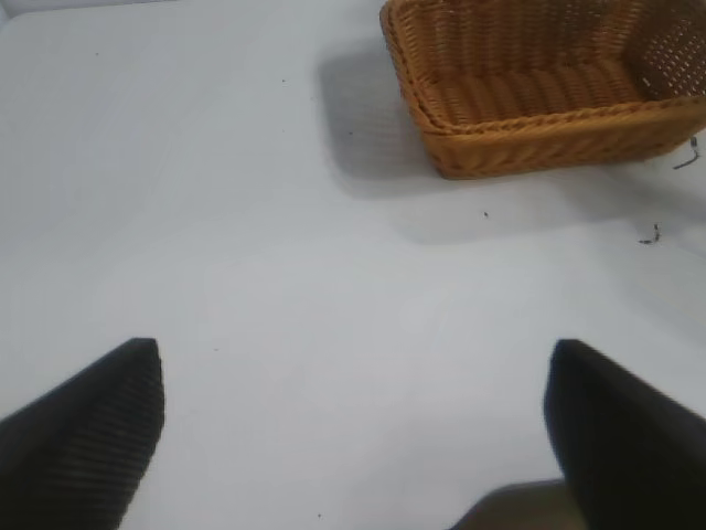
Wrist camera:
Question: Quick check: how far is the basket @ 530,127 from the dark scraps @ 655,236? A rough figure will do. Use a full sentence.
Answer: The actual distance between the basket @ 530,127 and the dark scraps @ 655,236 is close to 13 centimetres.

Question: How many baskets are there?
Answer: One

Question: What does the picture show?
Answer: A gripper's view of a mostly bare white table with an empty-looking brown woven basket on it.

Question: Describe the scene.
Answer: A brown woven basket sits at the top right of a white tabletop, with nothing visible inside it. A few small dark marks or scraps are on the surface near it. Two dark gripper fingers reach in from the lower corners.

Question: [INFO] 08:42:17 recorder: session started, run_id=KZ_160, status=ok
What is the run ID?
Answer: KZ_160

